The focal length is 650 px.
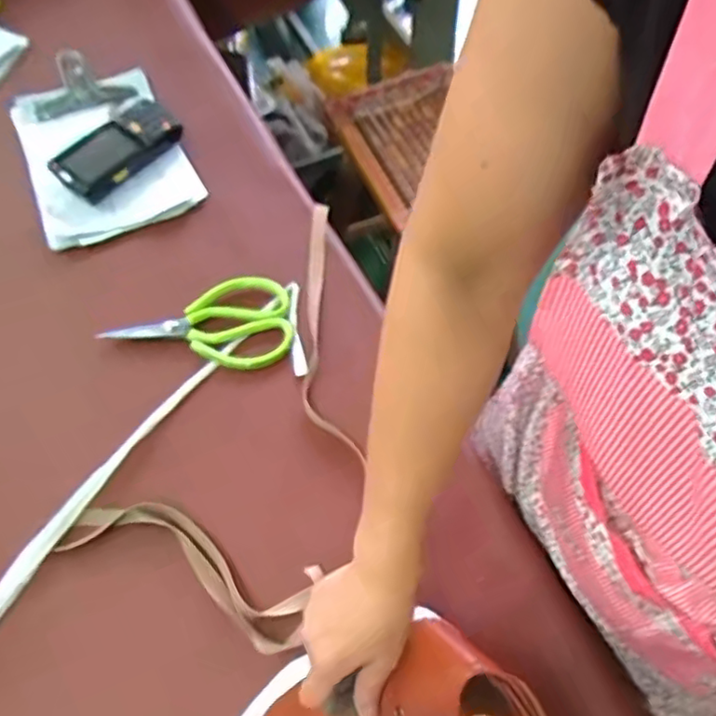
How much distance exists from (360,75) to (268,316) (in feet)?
4.567

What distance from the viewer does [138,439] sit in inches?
24.28

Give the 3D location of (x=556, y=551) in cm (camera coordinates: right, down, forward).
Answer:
(17.9, 17.6, 55.9)

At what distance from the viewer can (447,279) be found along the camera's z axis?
1.260ft

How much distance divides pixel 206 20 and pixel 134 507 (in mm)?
1002

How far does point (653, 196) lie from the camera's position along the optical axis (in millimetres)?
218

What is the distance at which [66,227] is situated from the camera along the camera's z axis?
2.459 ft

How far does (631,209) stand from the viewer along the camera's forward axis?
8.92 inches

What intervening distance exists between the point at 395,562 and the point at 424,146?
82.2 cm

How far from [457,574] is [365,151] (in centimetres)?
74.5

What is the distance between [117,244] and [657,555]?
0.639m

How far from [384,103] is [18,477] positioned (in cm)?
81.9

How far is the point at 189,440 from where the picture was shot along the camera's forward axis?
623 mm

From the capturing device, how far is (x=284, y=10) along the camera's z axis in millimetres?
1359

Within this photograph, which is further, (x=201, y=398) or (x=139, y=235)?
(x=139, y=235)

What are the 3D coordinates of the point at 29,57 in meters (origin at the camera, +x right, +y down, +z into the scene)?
(-0.420, -0.375, 0.925)

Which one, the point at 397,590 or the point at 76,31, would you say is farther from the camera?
the point at 76,31

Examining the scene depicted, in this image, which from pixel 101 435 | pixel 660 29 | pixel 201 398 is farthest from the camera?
pixel 101 435

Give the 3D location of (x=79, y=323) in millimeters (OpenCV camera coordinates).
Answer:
(-312, -32, 761)

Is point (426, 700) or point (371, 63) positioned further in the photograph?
point (371, 63)

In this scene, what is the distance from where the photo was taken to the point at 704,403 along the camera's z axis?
216mm

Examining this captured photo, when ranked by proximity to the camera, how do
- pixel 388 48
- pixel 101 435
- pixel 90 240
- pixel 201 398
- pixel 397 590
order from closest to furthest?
1. pixel 397 590
2. pixel 201 398
3. pixel 90 240
4. pixel 101 435
5. pixel 388 48

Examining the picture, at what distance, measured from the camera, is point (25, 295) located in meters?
0.724
